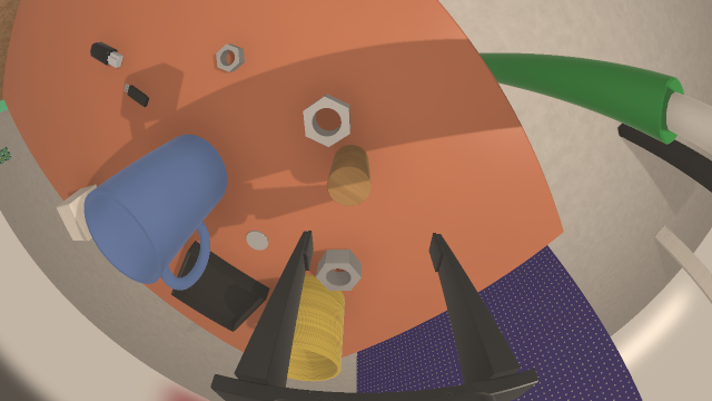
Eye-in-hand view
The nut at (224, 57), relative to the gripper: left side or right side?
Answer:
left
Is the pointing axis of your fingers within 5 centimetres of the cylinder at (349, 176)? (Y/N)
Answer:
Y
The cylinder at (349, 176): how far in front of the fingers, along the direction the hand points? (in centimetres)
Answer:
Roughly 3.6 centimetres.
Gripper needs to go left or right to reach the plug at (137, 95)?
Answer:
Left for the plug at (137, 95).
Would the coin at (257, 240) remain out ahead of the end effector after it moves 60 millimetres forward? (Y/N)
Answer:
Y
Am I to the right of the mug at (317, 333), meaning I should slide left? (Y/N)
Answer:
Y
